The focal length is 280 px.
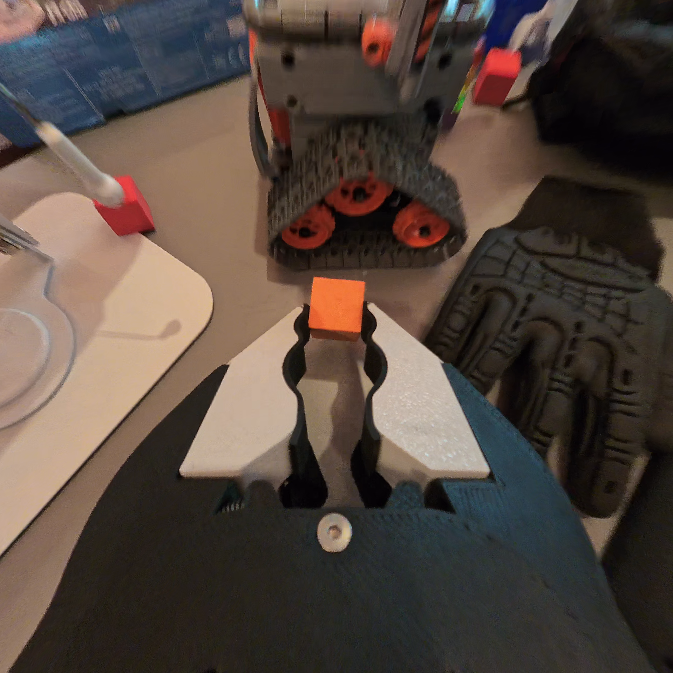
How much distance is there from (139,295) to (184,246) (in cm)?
4.7

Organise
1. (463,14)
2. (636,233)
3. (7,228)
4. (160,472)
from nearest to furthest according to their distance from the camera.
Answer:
(160,472), (463,14), (7,228), (636,233)

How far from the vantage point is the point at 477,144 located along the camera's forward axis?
243 mm

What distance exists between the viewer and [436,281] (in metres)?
0.20

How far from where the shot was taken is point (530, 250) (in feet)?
0.61

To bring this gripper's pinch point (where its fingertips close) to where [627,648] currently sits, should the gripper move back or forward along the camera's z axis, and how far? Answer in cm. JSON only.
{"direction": "back", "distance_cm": 11.1}

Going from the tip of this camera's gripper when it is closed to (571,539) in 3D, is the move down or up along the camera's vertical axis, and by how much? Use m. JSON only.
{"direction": "down", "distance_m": 0.053}

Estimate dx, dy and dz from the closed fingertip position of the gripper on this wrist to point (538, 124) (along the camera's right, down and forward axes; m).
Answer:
(0.174, -0.167, 0.092)

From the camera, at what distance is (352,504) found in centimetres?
16.0

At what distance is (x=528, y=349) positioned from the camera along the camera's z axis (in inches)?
6.57

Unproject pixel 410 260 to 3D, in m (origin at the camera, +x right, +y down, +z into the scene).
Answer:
(0.054, -0.055, 0.205)

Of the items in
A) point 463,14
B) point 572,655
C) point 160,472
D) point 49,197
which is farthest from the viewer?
point 49,197

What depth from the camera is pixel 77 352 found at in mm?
178

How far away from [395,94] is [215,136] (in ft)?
0.60

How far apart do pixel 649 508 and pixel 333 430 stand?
0.18 metres

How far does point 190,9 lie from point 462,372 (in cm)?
32.7

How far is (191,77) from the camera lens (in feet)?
0.80

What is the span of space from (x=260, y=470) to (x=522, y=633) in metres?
0.05

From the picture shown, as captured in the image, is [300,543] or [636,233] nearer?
[300,543]

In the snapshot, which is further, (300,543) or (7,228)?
(7,228)

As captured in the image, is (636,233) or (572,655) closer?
(572,655)

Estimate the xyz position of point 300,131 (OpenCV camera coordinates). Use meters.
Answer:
(-0.019, -0.109, 0.150)

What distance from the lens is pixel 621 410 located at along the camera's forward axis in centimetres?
14.9

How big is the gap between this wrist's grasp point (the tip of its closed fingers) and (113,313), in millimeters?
152

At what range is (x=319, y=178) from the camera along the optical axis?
5.73 inches

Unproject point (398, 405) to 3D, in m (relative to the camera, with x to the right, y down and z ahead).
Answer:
(0.017, 0.019, 0.079)

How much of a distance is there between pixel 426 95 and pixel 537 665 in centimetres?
17.8
